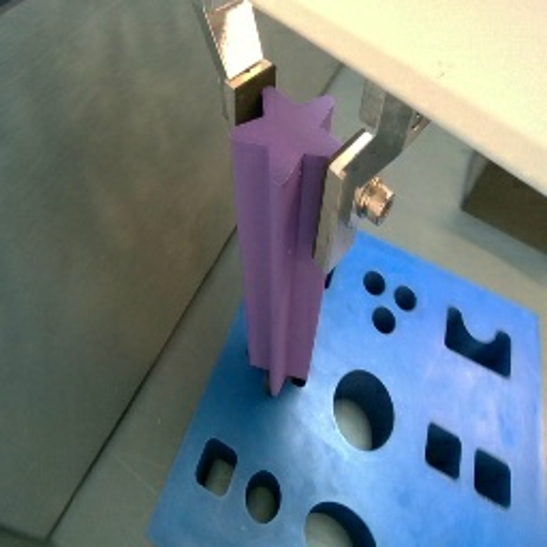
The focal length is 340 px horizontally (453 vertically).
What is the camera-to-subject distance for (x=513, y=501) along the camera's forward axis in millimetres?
215

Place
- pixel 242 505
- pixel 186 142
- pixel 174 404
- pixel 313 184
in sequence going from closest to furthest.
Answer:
pixel 313 184
pixel 242 505
pixel 174 404
pixel 186 142

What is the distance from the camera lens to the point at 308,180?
125 millimetres

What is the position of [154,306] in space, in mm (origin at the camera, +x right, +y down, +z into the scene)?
(-97, 20, 289)

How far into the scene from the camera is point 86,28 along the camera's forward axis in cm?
25.6

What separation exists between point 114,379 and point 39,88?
168mm

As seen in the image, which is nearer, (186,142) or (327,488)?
(327,488)

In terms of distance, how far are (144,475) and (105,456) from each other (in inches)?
1.32

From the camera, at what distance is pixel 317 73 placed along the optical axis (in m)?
0.451

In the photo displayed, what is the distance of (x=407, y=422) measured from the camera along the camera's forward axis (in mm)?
233

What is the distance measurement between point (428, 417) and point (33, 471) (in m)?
0.274

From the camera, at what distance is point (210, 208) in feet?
1.084

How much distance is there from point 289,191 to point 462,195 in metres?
0.362

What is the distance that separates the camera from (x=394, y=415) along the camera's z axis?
0.234 metres

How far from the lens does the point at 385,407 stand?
0.810ft

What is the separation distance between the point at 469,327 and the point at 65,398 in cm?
31.1

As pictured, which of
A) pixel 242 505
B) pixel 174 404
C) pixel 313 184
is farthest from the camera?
pixel 174 404

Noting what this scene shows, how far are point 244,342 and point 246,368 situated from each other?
16 millimetres

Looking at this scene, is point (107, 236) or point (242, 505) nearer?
point (242, 505)

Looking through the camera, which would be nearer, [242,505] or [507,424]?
[242,505]

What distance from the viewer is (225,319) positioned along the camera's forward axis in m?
0.315

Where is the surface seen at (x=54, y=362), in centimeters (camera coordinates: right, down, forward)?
(-15.1, 4.6, 23.6)

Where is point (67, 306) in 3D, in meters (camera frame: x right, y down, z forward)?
(-0.146, 0.017, 0.242)
